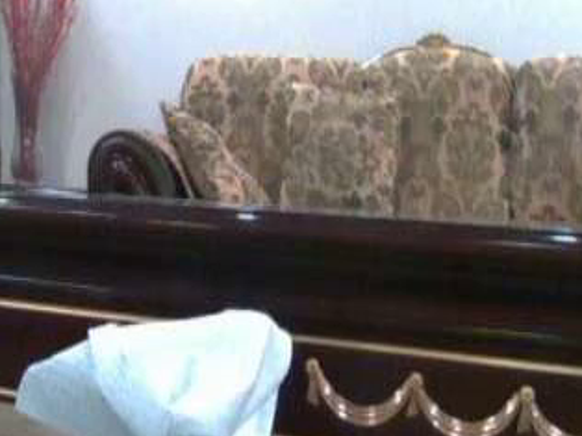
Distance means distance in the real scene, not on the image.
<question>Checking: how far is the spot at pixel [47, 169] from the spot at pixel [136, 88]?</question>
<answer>Somewhere around 543 mm.</answer>
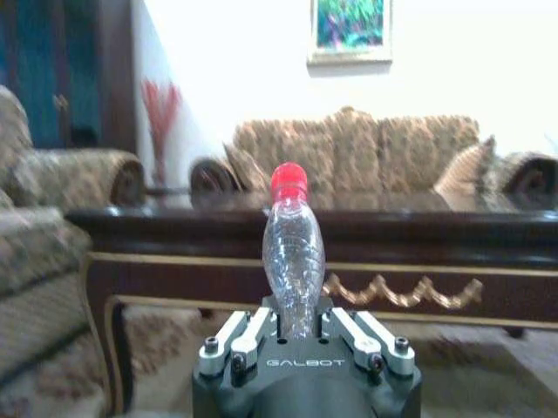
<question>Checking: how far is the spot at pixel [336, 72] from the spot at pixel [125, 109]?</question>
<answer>Somewhere around 2068 mm.</answer>
